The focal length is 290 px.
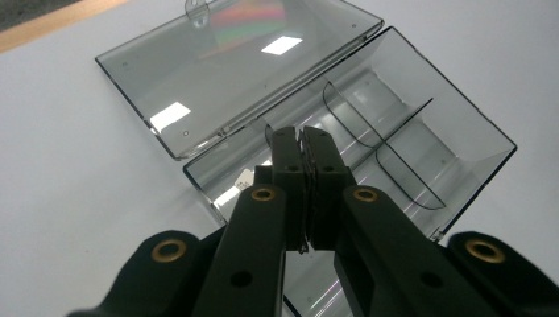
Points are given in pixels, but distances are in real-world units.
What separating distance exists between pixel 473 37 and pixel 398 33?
13.9cm

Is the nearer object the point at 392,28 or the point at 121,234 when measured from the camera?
the point at 121,234

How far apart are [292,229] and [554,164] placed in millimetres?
288

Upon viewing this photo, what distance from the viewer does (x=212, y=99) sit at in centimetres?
21.7

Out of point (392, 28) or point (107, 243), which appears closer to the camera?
point (107, 243)

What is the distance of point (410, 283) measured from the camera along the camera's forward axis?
0.050 meters

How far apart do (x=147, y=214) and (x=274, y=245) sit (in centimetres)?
15.2

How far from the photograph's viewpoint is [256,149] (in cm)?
20.5

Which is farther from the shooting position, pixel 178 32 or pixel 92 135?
pixel 178 32

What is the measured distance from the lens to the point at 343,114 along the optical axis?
22.2 centimetres

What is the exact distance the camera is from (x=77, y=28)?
224mm

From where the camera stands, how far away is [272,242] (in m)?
0.061

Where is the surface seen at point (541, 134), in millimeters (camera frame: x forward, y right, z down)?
(258, 238, -22)

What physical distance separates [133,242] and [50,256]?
0.046 meters

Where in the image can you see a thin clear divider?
(269, 132)

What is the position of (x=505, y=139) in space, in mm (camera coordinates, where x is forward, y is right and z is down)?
(192, 153, -13)

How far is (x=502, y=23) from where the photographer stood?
301 millimetres

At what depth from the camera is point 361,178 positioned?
215mm
